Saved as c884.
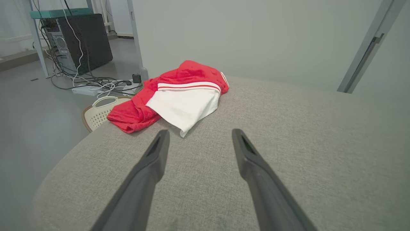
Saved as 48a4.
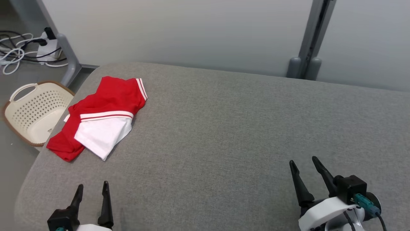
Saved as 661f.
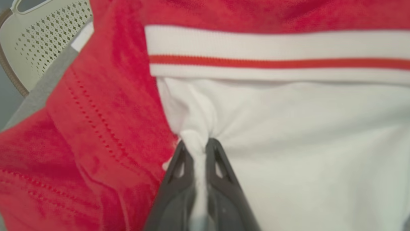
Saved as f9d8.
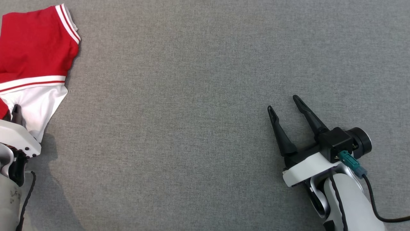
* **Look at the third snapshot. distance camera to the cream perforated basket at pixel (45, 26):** 0.573 metres
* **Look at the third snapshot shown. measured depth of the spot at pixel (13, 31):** 0.517 metres
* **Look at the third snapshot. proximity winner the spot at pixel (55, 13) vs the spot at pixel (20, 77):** the spot at pixel (20, 77)
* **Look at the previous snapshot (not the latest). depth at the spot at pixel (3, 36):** 0.493 metres
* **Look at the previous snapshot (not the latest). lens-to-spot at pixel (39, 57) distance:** 0.573 metres
